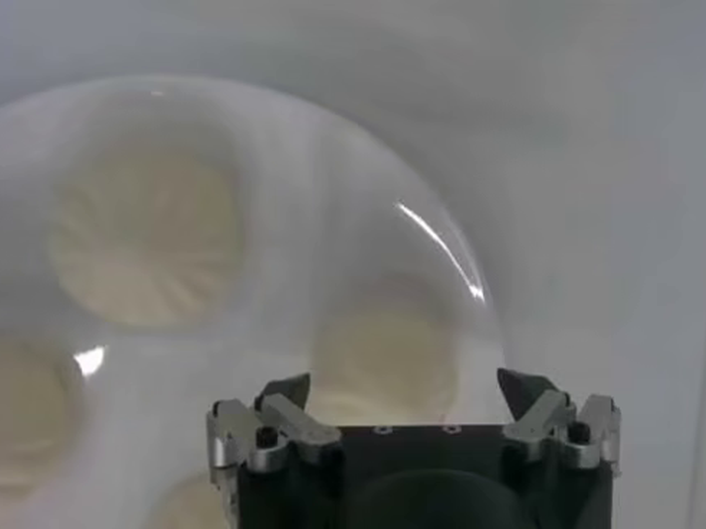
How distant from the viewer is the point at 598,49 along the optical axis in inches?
12.02

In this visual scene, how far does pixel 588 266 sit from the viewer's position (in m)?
0.313

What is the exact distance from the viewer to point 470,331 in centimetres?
28.1

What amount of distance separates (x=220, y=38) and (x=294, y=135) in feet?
0.203

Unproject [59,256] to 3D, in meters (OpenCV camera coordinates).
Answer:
(-0.132, -0.003, 0.224)

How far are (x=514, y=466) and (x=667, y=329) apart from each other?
266 mm

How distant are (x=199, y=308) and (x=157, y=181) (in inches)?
2.52

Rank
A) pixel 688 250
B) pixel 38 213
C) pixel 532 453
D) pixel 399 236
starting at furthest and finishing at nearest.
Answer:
pixel 688 250, pixel 399 236, pixel 38 213, pixel 532 453

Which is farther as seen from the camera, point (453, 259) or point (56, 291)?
point (453, 259)

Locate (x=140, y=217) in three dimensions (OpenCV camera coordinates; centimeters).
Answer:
(-10.0, -2.2, 23.2)

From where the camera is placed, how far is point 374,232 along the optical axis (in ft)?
0.854

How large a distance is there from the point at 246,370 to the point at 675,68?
13.88 inches

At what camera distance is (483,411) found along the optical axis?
290mm

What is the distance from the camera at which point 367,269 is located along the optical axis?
264mm

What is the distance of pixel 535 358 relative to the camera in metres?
0.306

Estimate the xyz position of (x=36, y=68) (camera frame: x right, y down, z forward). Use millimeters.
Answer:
(-141, -88, 224)

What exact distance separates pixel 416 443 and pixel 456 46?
0.227 meters

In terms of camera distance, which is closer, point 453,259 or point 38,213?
point 38,213

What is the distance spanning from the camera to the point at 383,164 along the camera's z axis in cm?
24.9

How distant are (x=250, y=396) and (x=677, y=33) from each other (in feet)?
1.227

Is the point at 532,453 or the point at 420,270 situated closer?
the point at 532,453

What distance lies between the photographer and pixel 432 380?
280 mm

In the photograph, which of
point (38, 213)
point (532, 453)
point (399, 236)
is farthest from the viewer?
point (399, 236)
